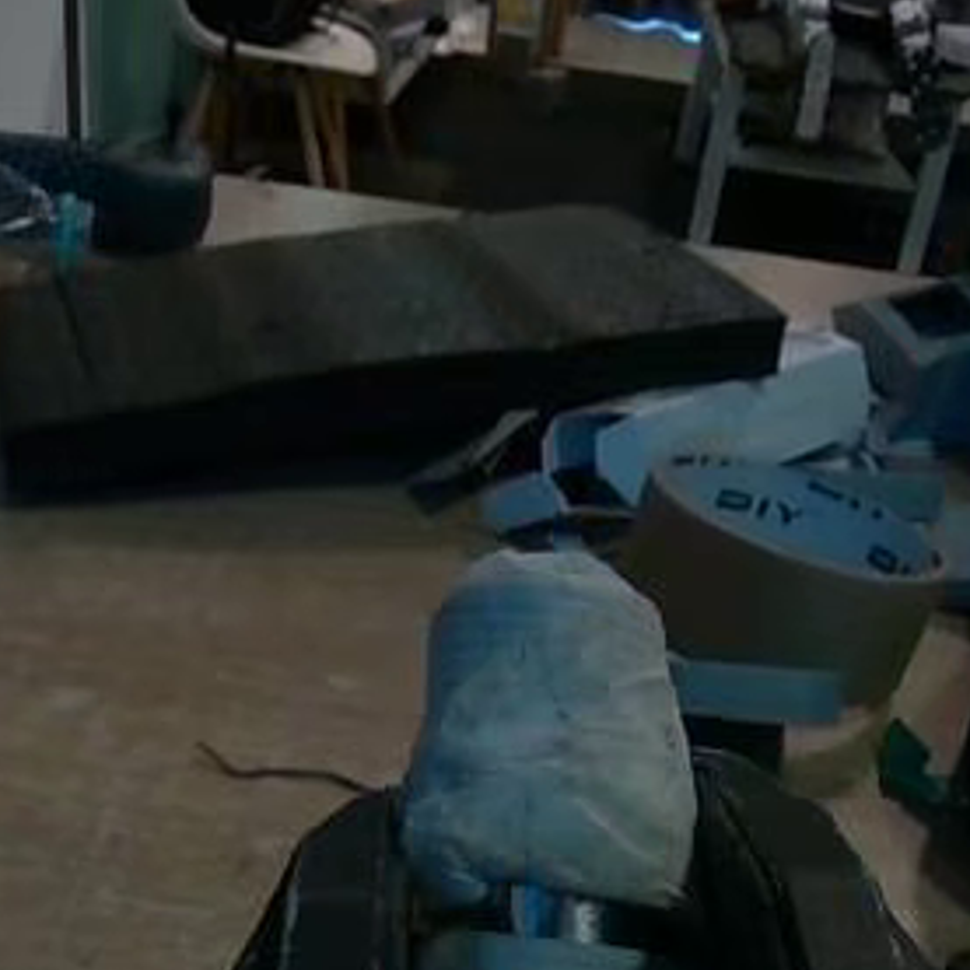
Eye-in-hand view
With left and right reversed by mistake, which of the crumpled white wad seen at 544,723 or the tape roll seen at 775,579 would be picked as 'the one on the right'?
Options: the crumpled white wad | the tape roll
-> the crumpled white wad
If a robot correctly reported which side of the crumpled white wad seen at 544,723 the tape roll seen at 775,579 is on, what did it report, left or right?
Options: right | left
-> right
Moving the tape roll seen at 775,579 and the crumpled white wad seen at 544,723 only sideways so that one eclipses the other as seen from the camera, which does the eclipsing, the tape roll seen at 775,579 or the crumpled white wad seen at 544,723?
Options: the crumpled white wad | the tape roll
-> the crumpled white wad
